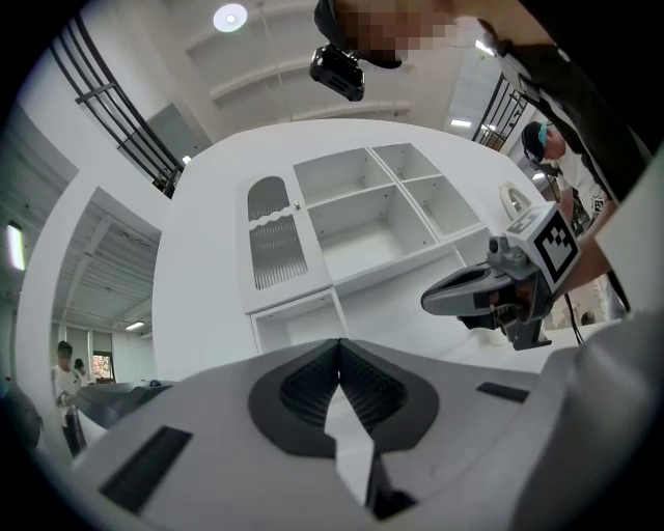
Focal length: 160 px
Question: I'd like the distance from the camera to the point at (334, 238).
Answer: Roughly 0.799 metres.

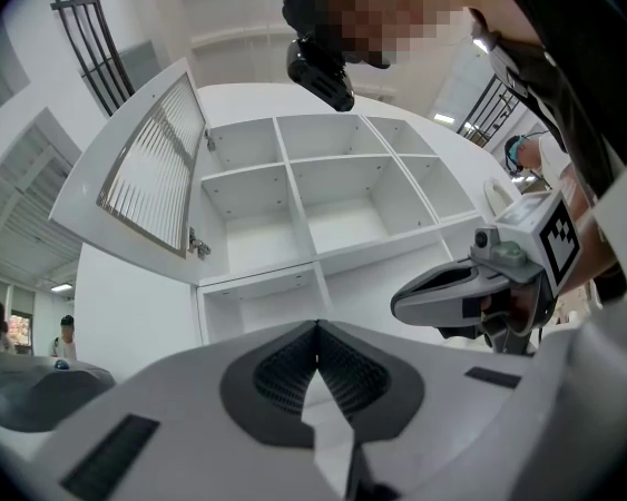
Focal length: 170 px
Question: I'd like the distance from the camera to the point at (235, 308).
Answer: Roughly 0.488 metres.

